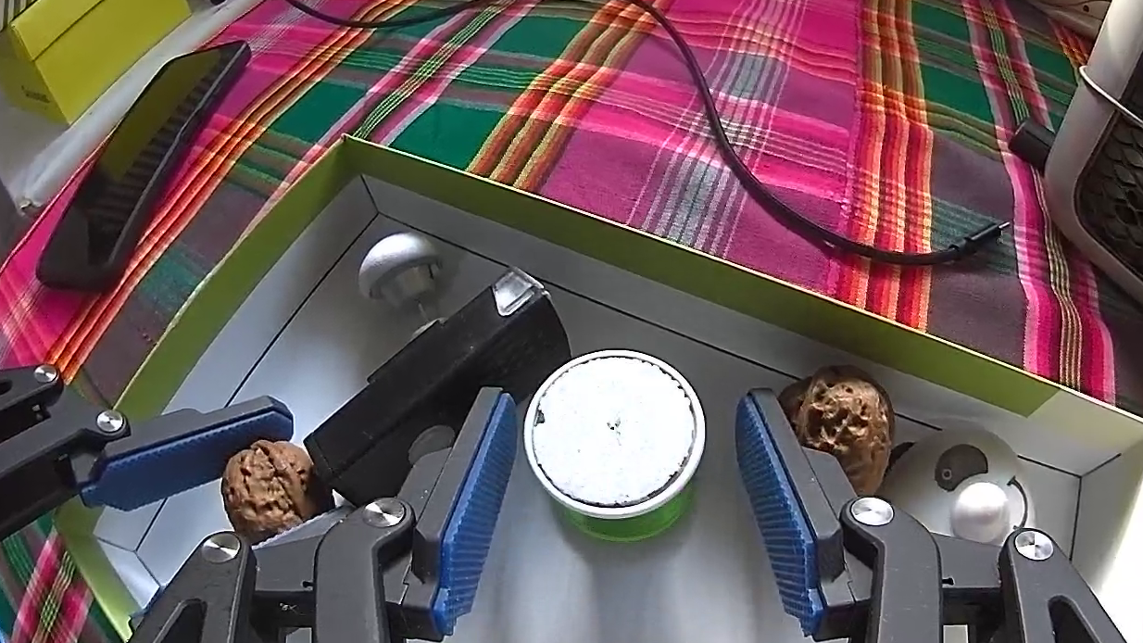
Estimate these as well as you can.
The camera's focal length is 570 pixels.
Does the green tub have a width larger than 0.073 meters?
A) Yes
B) No
-> B) No
Depth of the tray from the viewer?
A) 0.24 meters
B) 0.13 meters
-> B) 0.13 meters
What is the direct line distance between the green tub at (616,445) and the tray at (699,278)?
A) 0.04 meters
B) 0.02 meters
-> A) 0.04 meters
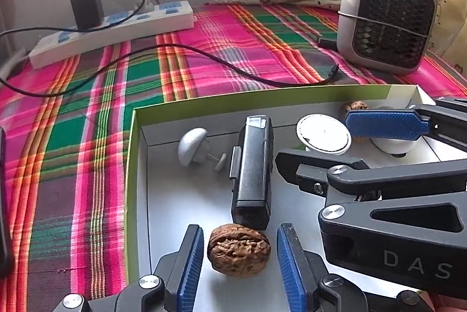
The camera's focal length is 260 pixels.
Does the walnut have a width larger than 0.07 meters?
A) Yes
B) No
-> B) No
Depth of the flashlight from the viewer?
A) 0.14 meters
B) 0.07 meters
-> A) 0.14 meters
What is the direct line distance between the walnut at (239,251) and the flashlight at (253,169)?
A) 0.04 meters
B) 0.02 meters
-> A) 0.04 meters
